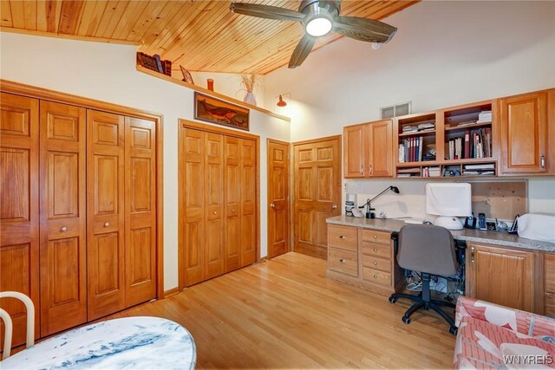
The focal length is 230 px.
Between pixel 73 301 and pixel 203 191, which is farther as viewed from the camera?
pixel 203 191

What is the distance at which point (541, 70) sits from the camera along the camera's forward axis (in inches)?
89.4

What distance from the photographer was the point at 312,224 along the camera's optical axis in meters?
4.15

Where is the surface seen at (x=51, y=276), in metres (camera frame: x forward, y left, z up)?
(2.02, 1.96, -0.80)

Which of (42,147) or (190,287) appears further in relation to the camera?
(190,287)

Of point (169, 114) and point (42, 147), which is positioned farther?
point (169, 114)

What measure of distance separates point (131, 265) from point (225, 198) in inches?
54.8

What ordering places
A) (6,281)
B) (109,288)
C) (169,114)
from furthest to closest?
(169,114), (109,288), (6,281)

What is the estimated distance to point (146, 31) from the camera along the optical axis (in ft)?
7.75

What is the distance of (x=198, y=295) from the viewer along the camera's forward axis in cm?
275

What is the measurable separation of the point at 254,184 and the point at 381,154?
6.44 feet

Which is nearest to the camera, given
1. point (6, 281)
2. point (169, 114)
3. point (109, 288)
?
point (6, 281)

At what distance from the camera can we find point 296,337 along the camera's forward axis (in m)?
2.02

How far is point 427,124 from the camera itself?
8.93 feet

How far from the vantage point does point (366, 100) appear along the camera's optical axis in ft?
11.4

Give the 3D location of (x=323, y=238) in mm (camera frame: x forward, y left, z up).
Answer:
(3992, -783, -925)

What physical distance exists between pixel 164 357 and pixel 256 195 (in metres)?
2.93

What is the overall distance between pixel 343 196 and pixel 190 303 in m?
2.62

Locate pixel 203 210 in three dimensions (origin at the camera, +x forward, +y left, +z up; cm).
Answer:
(313, 100, -35)

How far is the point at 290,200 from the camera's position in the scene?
446 centimetres

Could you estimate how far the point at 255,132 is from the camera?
3809mm

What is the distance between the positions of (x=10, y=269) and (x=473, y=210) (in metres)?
4.43

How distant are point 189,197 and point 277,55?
112 inches
